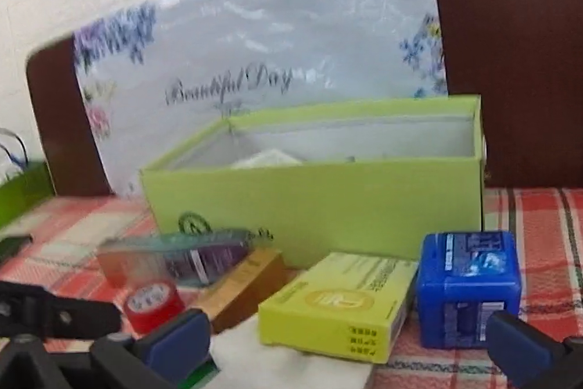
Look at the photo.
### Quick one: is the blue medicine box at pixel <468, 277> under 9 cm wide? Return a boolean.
true

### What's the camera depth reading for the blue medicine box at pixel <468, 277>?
22.3 cm

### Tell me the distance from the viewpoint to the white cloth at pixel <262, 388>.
17.8 cm

